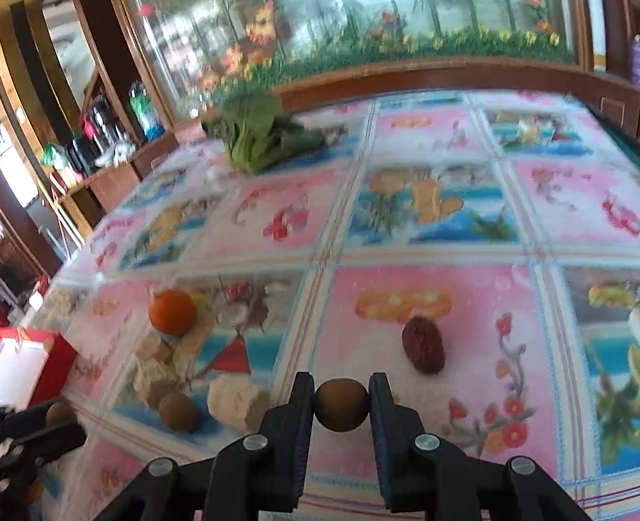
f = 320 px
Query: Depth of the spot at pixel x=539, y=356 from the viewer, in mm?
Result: 123mm
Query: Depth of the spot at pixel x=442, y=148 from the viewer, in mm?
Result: 307mm
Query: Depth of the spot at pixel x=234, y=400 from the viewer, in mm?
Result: 130mm
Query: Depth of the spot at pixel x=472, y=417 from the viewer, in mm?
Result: 114mm
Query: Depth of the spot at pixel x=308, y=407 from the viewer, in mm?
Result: 94mm
